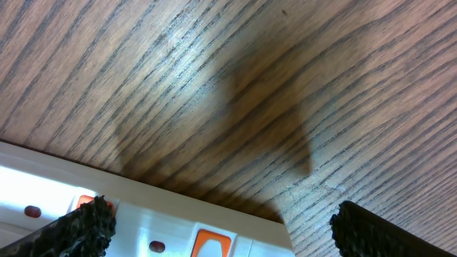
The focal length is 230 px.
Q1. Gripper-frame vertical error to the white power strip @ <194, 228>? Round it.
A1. Nudge it 1 cm down.

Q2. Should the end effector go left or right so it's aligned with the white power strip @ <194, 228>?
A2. Hmm, left.

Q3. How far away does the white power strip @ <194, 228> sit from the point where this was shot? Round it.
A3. Its depth is about 10 cm.

